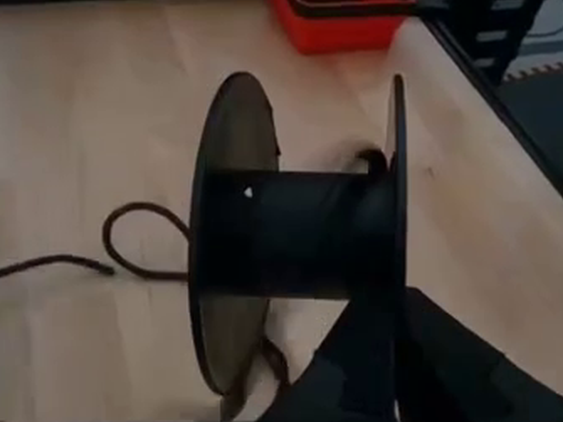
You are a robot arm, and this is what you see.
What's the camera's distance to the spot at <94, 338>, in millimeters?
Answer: around 302 mm
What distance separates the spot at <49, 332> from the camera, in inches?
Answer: around 11.9 in
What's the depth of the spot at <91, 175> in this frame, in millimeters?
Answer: around 372 mm
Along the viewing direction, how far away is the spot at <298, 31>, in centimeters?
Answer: around 46.3 cm
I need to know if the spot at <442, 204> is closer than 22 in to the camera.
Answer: yep
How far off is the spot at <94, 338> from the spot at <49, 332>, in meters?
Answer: around 0.023 m
